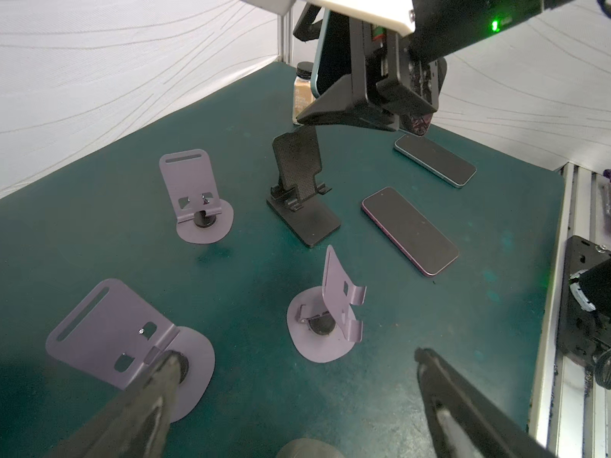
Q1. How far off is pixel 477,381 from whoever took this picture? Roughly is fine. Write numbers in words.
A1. thirty centimetres

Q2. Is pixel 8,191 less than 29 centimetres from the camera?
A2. no

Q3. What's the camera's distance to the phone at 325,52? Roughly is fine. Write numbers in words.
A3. eighteen centimetres

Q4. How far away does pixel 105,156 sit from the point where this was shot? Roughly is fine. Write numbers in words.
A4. forty-five centimetres

